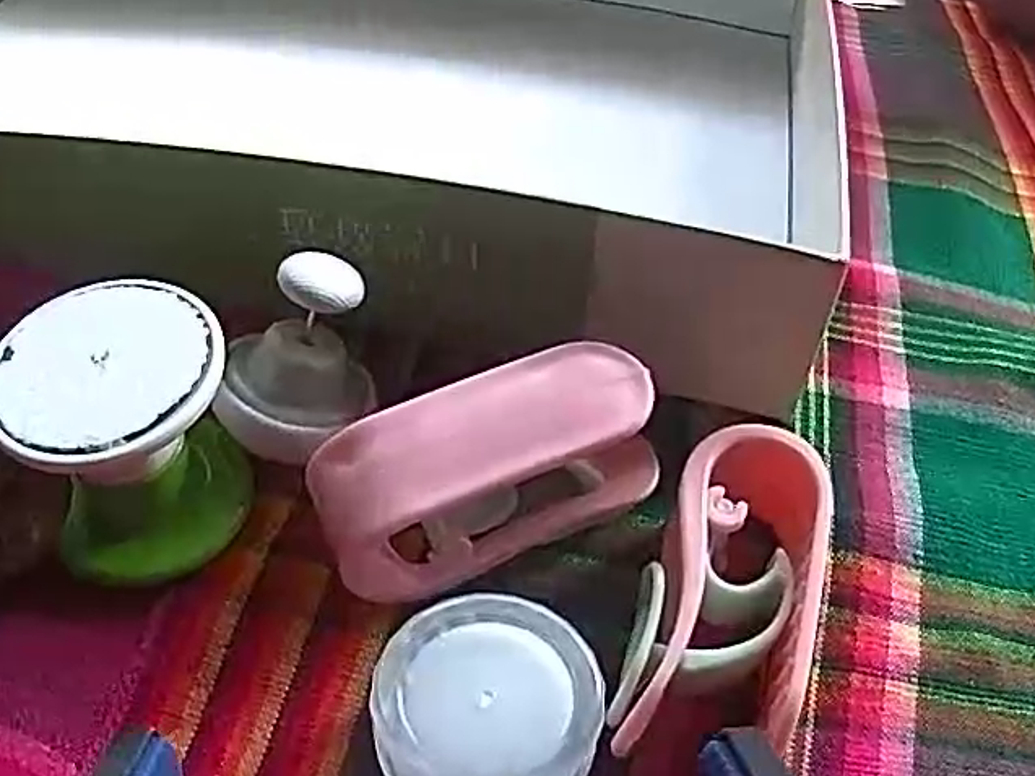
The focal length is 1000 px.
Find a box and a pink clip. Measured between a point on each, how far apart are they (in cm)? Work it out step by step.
Box: pixel (558, 112), depth ≈ 21.4 cm
Pink clip: pixel (494, 465), depth ≈ 12.5 cm
Gap in the image plane ≈ 8.5 cm
Depth gap = 21.4 - 12.5 = 8.9 cm
Distance = sqrt(gap in the image plane^2 + depth gap^2) = sqrt(8.5^2 + 8.9^2) = 12.3 cm
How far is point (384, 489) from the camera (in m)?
0.126
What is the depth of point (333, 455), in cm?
13.0
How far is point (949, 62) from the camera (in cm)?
24.5
